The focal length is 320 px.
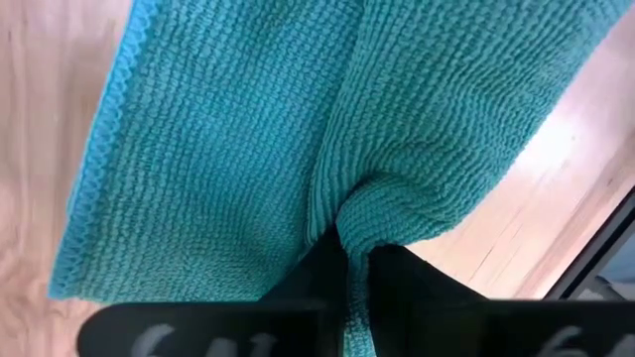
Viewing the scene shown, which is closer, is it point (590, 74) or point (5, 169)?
point (5, 169)

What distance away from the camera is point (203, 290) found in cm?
10.5

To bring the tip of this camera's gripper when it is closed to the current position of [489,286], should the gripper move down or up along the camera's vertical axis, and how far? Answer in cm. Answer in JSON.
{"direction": "down", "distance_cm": 2.6}

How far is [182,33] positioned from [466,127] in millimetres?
74

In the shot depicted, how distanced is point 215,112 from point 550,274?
0.506 feet

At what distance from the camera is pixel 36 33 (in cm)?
6.9

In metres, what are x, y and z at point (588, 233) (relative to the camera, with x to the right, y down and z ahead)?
(0.115, 0.022, 0.136)

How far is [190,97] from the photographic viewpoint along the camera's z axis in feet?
0.26

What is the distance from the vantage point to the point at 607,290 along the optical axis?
6.13 inches

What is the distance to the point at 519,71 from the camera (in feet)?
0.27

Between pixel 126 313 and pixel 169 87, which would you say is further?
pixel 169 87

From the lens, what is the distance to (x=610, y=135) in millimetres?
114

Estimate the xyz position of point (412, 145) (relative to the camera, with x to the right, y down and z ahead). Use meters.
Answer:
(0.025, -0.010, 0.088)

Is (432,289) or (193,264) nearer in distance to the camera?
(432,289)

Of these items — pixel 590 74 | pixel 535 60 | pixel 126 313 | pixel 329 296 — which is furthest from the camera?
pixel 590 74

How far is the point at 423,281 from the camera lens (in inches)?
2.56

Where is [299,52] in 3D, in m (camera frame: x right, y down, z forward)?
(-0.005, -0.034, 0.083)

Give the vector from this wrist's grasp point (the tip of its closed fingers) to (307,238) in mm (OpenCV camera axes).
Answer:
(-14, -1, -7)

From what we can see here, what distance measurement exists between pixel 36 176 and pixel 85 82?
0.03 metres

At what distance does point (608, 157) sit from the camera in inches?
4.66

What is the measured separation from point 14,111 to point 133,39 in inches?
1.30

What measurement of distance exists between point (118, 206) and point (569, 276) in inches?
7.17

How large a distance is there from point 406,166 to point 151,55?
0.227 feet

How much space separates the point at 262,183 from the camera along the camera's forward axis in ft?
0.31

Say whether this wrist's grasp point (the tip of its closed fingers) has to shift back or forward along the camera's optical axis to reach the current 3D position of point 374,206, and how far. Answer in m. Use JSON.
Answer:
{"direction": "back", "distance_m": 0.020}

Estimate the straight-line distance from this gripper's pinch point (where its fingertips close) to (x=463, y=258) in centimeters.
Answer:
5.1

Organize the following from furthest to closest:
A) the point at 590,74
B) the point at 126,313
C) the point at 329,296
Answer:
1. the point at 590,74
2. the point at 329,296
3. the point at 126,313
